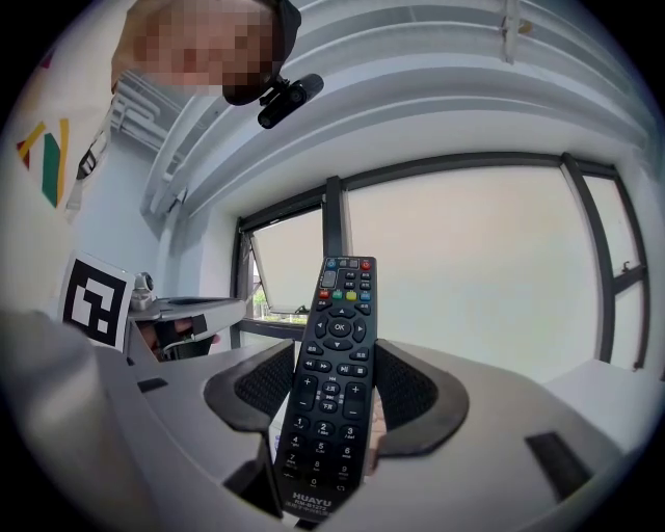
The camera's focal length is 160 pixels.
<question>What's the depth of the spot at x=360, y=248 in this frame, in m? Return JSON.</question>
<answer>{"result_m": 0.841}</answer>
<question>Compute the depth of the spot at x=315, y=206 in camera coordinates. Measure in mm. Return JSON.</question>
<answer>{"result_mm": 949}</answer>
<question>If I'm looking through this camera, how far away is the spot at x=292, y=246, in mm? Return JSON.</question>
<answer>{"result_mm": 1138}</answer>
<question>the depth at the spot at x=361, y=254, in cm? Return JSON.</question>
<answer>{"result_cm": 83.1}</answer>
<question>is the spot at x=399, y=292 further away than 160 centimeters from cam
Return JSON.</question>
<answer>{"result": false}</answer>
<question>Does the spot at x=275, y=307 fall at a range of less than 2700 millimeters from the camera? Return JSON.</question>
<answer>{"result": true}</answer>
